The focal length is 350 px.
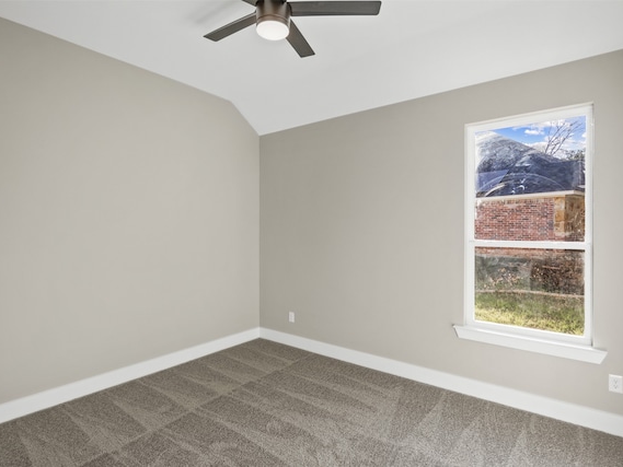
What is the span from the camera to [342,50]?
2.94 m

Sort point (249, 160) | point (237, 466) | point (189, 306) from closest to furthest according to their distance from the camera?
point (237, 466), point (189, 306), point (249, 160)

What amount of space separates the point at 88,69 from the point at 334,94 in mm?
2158

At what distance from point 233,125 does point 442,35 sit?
2.39 m

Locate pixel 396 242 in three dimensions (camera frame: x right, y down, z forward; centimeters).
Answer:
(80, 8, 337)

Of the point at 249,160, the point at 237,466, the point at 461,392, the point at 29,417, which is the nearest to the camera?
the point at 237,466

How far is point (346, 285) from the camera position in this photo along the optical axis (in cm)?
372

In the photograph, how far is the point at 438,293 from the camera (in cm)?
313

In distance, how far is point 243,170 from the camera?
4.24 metres

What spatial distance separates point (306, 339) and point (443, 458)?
2.04 m

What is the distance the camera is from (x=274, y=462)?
2114 millimetres

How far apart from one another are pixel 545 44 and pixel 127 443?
3859 mm

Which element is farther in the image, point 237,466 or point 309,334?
point 309,334

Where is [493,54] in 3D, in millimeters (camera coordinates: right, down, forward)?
(1331, -1319, 2635)

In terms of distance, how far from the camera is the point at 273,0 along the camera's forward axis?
1.98 m

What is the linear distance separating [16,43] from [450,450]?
160 inches

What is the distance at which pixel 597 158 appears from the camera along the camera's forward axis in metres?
2.47

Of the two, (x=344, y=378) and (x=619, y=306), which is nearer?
(x=619, y=306)

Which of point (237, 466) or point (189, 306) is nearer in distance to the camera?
point (237, 466)

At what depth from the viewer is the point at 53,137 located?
8.76 feet

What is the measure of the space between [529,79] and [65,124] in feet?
11.8

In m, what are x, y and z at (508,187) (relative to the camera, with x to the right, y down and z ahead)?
(1.59, -0.37, 2.91)

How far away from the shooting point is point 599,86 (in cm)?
247
